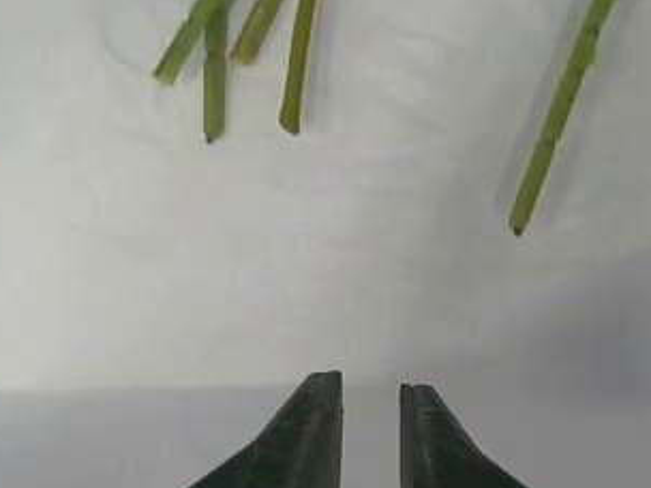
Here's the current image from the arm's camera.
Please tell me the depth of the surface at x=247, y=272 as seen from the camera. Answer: 23.9 centimetres
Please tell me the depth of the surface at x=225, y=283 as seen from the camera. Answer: 24.1 centimetres
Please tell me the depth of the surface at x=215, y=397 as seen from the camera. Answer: 24.7 centimetres
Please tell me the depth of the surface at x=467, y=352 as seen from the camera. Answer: 22.9 centimetres
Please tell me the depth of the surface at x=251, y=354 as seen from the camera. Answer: 24.3 centimetres
